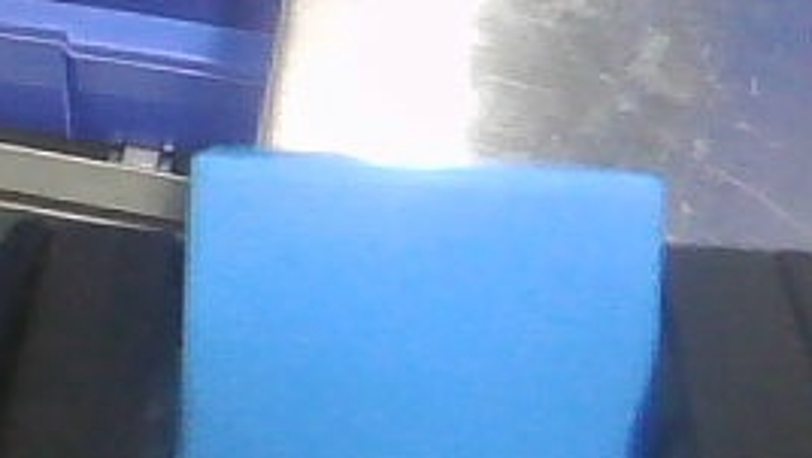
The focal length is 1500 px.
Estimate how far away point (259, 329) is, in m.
0.10
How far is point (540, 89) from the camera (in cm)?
30.4
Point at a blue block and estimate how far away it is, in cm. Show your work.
Position in the image: (422, 347)
Opposite edges: (185, 399), (642, 417)
Apparent span = sqrt((642 - 185)**2 + (417 - 399)**2) = 457 px
Physical span ~ 3.2 cm
Distance from the camera = focal length * physical span / apparent span = 1500 * 3.2 / 457 = 10.5 cm
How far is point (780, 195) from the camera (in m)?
0.29
